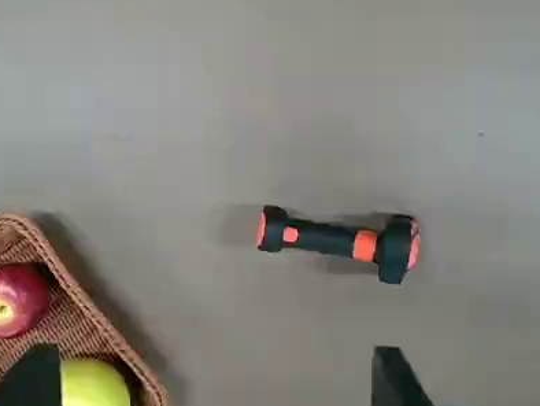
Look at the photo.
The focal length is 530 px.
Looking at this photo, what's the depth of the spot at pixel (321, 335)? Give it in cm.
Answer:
65.3cm
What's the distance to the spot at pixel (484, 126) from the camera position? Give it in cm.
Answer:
63.7cm
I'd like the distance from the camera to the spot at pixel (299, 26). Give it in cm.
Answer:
61.0cm
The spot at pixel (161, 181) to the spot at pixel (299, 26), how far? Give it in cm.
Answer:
24.2cm
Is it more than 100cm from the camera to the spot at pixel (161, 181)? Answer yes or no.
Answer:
no
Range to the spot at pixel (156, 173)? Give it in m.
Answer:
0.618m
